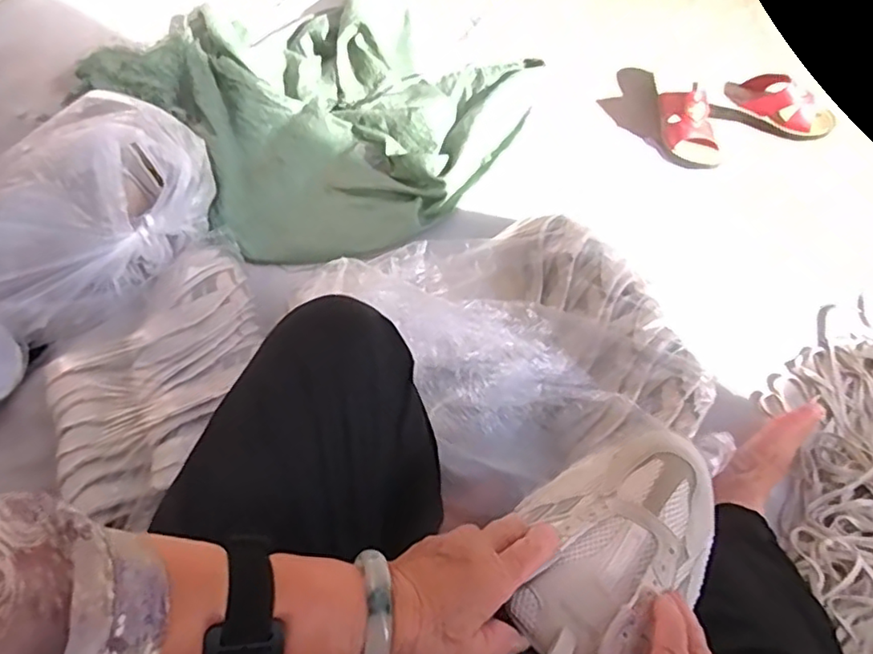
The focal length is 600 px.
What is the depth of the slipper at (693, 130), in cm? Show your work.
Edge pixels: (693, 83), (713, 167)
Actual size across the line of sight ~ 15.1 cm
Size in the image = sqrt((713 - 693)**2 + (167 - 83)**2) = 86 px
Depth = focal length * actual size / size in the image = 600 * 15.1 / 86 = 105.3 cm
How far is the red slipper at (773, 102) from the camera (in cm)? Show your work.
Edge pixels: (727, 82), (829, 133)
Actual size across the line of sight ~ 20.2 cm
Size in the image = sqrt((829 - 727)**2 + (133 - 82)**2) = 114 px
Depth = focal length * actual size / size in the image = 600 * 20.2 / 114 = 106.3 cm
